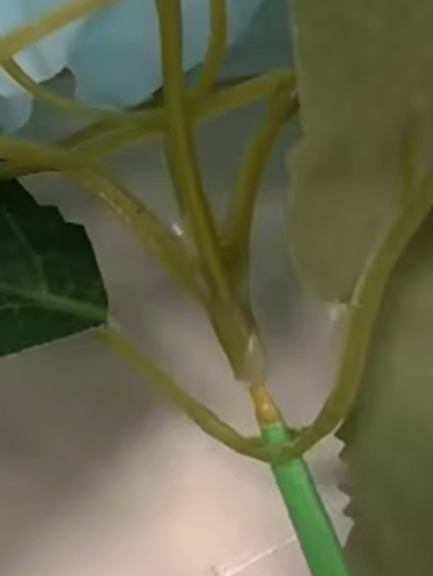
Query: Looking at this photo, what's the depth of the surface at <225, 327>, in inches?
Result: Roughly 4.5 inches from the viewpoint.
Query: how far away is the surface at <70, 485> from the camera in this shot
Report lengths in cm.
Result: Maybe 11.7 centimetres.
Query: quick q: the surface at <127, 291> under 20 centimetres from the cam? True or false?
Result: True.
